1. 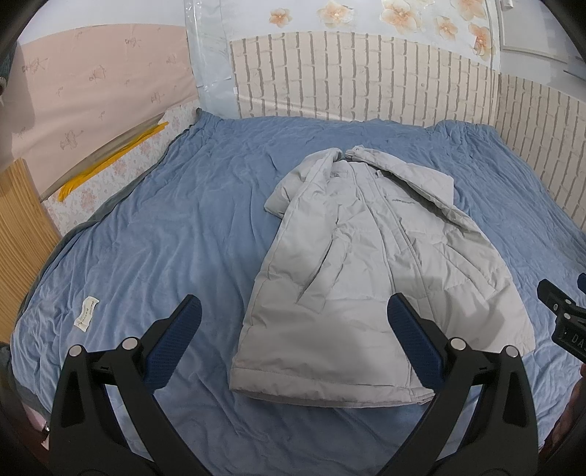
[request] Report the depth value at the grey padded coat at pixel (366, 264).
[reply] The camera is 444 millimetres from the grey padded coat at pixel (366, 264).
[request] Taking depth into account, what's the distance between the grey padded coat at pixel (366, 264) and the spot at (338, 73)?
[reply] My estimate is 1358 millimetres.
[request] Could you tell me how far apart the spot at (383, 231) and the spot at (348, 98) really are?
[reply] I get 1212 millimetres.
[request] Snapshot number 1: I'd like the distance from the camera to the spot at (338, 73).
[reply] 1178 millimetres, roughly.
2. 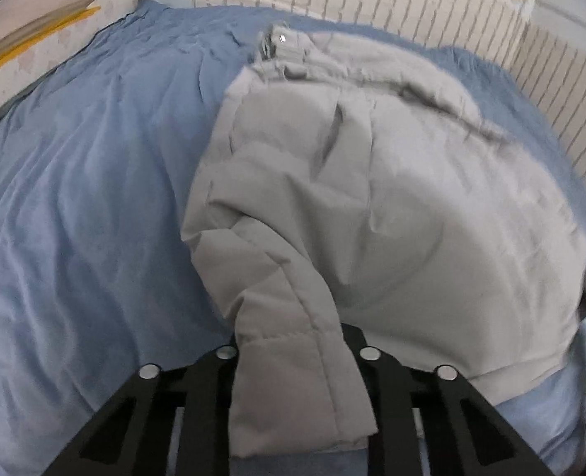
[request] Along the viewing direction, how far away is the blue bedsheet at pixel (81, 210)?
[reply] Roughly 210 millimetres.
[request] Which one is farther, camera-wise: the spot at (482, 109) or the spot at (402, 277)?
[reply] The farther one is the spot at (482, 109).
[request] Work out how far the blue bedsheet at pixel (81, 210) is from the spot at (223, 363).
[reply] Roughly 261 millimetres in a straight line.
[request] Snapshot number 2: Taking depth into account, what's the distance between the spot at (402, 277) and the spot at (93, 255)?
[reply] approx 252 millimetres
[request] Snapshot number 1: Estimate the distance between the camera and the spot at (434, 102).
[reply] Somewhere near 1144 millimetres.
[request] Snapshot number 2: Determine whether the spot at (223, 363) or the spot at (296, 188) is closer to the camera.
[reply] That would be the spot at (223, 363).
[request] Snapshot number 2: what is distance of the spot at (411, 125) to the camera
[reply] Somewhere near 263 millimetres.
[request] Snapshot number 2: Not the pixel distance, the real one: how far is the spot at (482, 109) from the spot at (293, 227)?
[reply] Looks like 853 millimetres.
